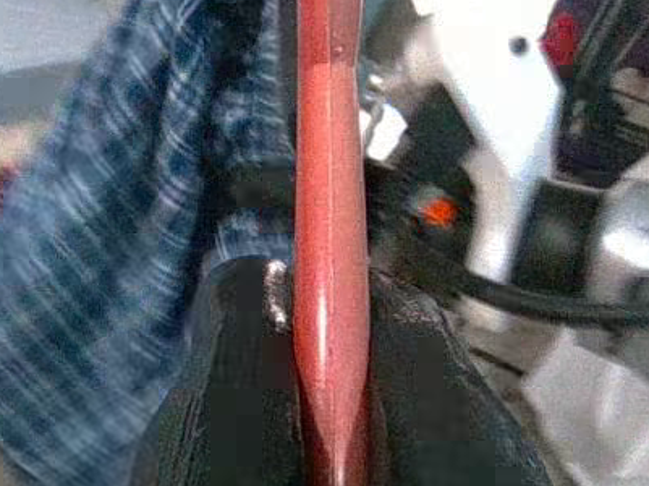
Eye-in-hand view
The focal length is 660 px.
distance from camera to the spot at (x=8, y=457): 40.4 centimetres
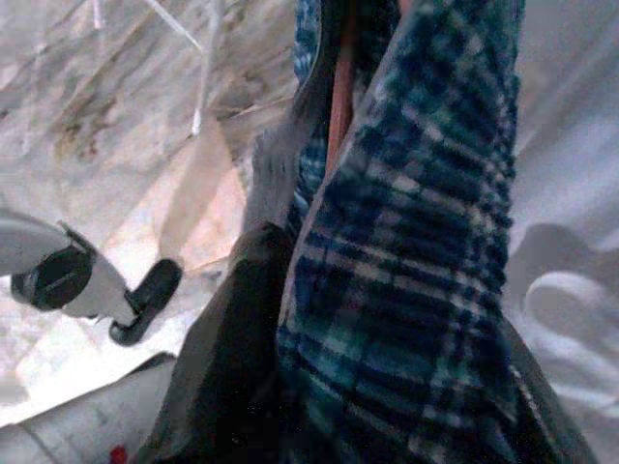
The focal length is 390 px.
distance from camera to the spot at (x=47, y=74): 95.3 centimetres
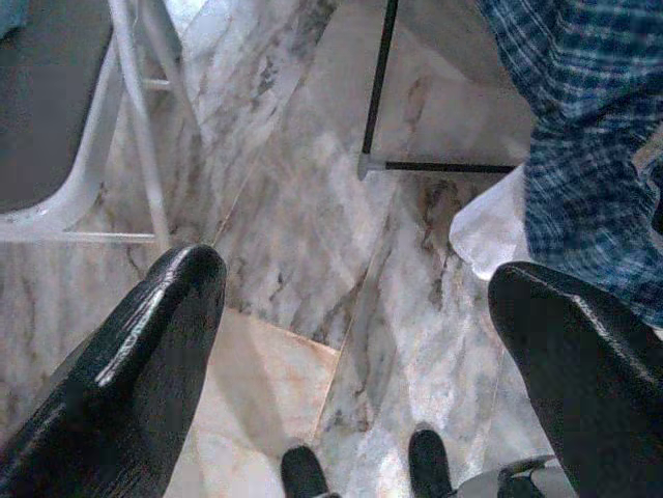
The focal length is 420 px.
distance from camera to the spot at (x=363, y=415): 74.0 centimetres
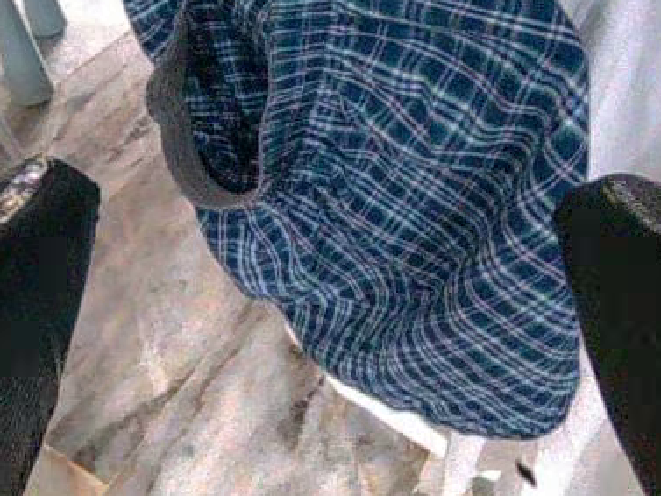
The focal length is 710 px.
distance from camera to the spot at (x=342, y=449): 88.4 centimetres
